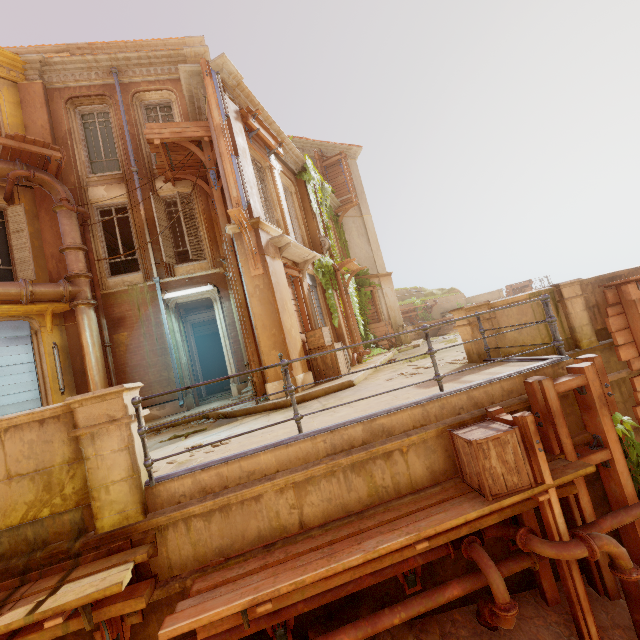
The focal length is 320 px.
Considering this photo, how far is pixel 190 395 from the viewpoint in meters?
10.9

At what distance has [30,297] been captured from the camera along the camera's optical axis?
9047 mm

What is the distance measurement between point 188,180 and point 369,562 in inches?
501

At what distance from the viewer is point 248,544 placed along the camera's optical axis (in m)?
3.64

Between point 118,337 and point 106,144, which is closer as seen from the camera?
point 118,337

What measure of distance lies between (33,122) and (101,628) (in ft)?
48.0

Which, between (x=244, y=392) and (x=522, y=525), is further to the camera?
(x=244, y=392)

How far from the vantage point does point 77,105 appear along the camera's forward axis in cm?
1169

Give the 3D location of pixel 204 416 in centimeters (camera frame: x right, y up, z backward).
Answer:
(-314, -262, -870)

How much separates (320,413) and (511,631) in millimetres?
3422

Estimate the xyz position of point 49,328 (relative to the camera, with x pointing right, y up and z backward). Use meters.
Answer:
(-8.36, -0.26, -9.89)

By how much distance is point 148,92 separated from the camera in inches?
474

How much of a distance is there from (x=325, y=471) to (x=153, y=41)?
20.1m

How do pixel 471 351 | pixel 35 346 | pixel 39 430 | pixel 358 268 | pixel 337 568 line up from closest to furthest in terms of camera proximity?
pixel 337 568
pixel 39 430
pixel 471 351
pixel 35 346
pixel 358 268

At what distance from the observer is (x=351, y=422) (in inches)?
163

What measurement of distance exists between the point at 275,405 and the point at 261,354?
1.48 m

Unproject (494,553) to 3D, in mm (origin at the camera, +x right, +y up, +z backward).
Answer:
(2224, -2976, -4078)

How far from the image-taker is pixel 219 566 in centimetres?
348

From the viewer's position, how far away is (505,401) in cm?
446

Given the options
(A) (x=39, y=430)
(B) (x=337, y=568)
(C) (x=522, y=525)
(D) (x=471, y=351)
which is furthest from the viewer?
(D) (x=471, y=351)

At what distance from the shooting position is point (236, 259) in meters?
8.50

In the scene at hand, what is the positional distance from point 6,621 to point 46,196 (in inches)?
483

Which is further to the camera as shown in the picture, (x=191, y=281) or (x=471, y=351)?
(x=191, y=281)
